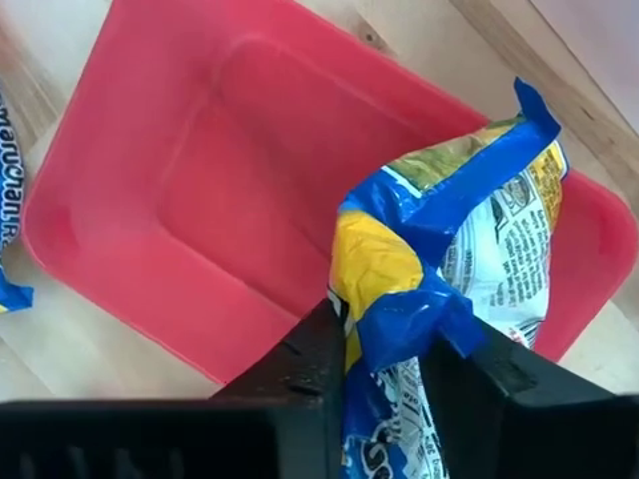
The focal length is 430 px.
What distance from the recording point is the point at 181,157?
21.7 cm

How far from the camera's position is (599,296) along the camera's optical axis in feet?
0.598

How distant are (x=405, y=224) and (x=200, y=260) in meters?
0.154

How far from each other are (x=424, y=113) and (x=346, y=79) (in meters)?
0.038

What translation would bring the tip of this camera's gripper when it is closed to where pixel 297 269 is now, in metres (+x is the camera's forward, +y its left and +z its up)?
(0.103, 0.029, 0.004)

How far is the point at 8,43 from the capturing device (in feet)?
0.750

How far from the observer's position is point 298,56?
0.644 ft

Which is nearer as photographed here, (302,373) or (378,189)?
(302,373)

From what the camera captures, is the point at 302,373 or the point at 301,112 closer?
the point at 302,373

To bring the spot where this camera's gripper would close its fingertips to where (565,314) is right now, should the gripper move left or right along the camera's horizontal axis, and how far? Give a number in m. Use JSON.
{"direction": "right", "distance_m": 0.091}

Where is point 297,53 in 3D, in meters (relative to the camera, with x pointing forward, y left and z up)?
(0.196, 0.010, 0.084)

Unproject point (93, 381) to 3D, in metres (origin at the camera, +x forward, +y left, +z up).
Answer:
(0.250, 0.125, -0.079)

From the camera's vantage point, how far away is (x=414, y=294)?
3.01 inches

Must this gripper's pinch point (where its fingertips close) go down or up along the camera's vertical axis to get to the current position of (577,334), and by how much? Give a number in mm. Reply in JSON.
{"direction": "down", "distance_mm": 25}

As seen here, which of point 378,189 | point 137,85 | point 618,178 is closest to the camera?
point 378,189

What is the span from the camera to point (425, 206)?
93mm

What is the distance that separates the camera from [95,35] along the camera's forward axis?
21.8 centimetres

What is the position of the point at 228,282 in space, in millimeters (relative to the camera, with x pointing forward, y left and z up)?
(221, 45, -22)

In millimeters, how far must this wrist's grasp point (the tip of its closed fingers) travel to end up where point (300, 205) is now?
108

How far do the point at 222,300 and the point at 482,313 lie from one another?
0.489 ft

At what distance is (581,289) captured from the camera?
183 millimetres

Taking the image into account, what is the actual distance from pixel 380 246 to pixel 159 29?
17.8 cm

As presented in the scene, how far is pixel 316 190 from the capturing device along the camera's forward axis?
0.669 feet

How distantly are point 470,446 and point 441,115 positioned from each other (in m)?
0.147

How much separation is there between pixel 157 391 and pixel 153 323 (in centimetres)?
4.4

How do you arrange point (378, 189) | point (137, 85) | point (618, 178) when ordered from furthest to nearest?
point (137, 85)
point (618, 178)
point (378, 189)
